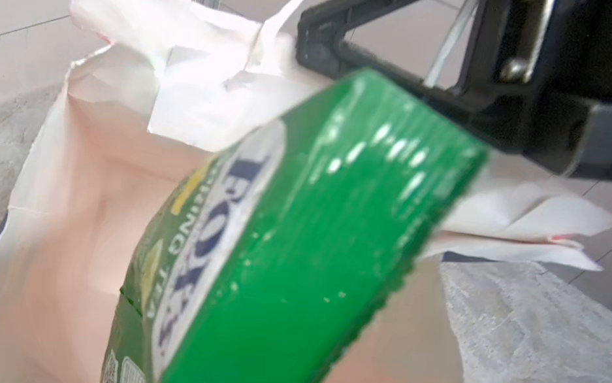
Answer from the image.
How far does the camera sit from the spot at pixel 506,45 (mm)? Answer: approximately 175 millimetres
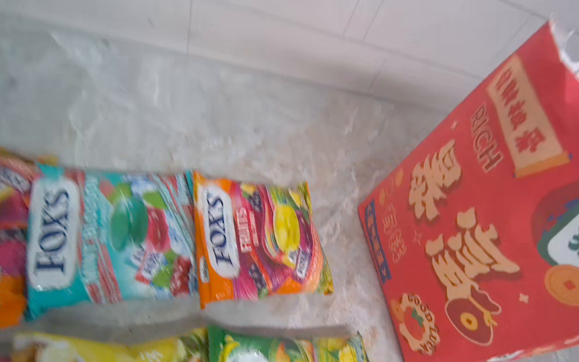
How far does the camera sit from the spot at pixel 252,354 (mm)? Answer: approximately 260 millimetres
